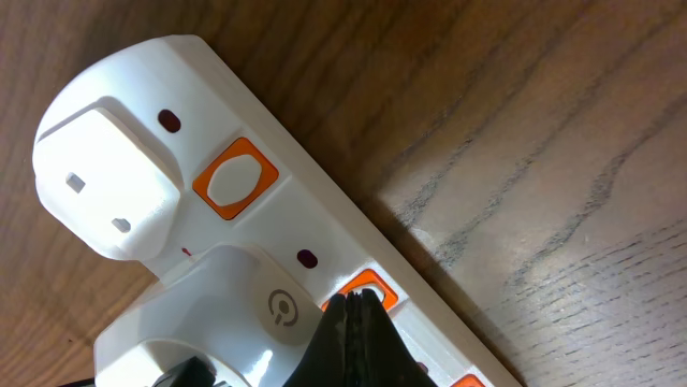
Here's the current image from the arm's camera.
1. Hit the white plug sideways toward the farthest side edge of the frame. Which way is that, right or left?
right
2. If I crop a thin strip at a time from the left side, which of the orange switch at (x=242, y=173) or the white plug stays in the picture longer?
the orange switch
